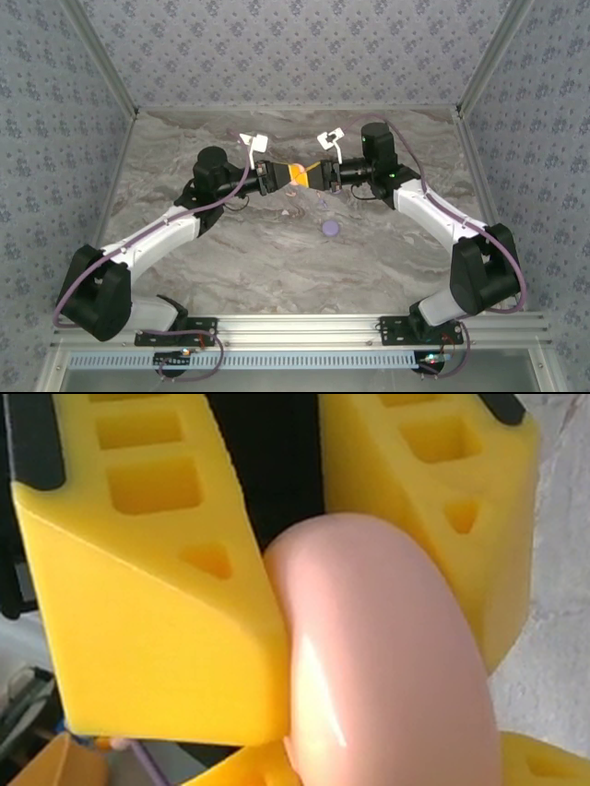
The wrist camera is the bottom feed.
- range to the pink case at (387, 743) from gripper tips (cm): 3
